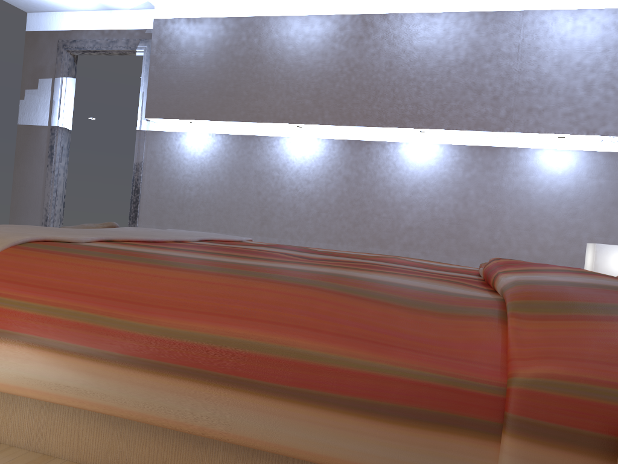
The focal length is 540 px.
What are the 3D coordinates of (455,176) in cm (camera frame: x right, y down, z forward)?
(109, -41, 398)

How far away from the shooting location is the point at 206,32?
433cm

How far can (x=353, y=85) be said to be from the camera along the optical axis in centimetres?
398

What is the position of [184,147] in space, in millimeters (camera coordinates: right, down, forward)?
(-1077, -728, 4626)

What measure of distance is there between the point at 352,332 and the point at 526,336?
0.33 metres

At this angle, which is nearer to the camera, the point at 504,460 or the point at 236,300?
the point at 504,460

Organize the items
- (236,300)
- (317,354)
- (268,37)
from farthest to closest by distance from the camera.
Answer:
(268,37)
(236,300)
(317,354)

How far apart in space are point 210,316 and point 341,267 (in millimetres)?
506

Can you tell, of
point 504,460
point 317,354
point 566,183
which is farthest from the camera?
point 566,183

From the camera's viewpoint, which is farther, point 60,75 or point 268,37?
point 60,75

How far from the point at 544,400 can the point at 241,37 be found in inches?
154

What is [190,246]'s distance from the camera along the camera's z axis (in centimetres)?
192

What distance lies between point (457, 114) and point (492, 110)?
24cm

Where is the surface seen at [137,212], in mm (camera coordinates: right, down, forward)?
(-1520, -168, 4739)

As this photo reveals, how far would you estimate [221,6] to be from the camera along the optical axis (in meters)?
4.30

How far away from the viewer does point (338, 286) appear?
3.98 ft

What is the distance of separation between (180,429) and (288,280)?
15.5 inches

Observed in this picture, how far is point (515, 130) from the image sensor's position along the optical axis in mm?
3656

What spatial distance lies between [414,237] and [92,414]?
3116mm

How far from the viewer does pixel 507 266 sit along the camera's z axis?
1.54m

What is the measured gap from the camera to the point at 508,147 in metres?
3.87

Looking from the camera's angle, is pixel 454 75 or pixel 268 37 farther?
pixel 268 37

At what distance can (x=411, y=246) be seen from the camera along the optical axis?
406cm
